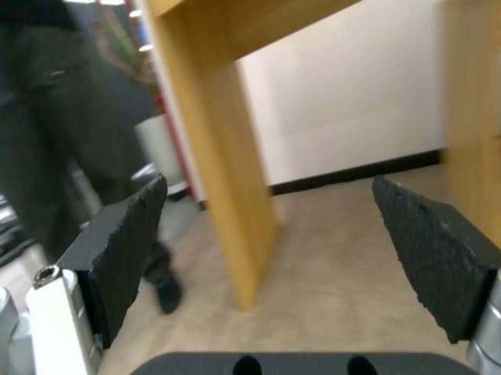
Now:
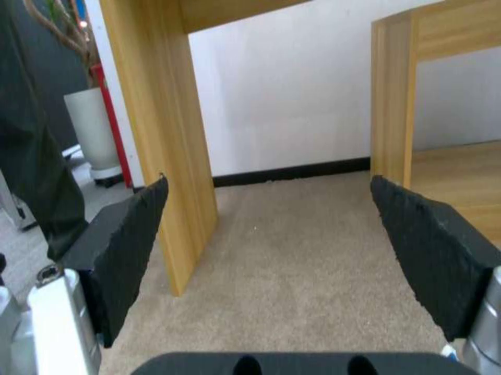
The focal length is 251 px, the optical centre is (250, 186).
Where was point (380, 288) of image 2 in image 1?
hidden
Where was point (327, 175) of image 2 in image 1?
[393, 173]
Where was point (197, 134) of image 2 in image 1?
[253, 152]
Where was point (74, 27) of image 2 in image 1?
[141, 65]
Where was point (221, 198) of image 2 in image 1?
[280, 207]
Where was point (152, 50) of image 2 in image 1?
[208, 88]
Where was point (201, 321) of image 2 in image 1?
[267, 338]
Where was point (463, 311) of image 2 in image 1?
on the gripper
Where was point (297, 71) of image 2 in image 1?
[352, 68]
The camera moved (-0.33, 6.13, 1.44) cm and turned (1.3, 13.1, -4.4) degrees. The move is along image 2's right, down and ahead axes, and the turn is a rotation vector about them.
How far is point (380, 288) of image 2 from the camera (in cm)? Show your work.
Same point in image 1: hidden, so can't triangulate
Depth ≈ 62.3 cm
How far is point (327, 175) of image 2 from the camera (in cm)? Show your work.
Same point in image 1: (393, 173)
Lens distortion: small
With the camera's turn undone = (393, 173) rotated by (-1.3, -13.1, 4.4) degrees = (325, 188)
Shift in y = 188 - 175 = 13 px
Pixels from centre = 188 - 186 = 2 px
Depth = (focal length · move down - pixels from centre · move ahead) / shift = (251 · 6.13 - 2 · 1.44) / 13 = (1538.63 - 2.88) / 13 = 1535.75 / 13 = 118.1 cm
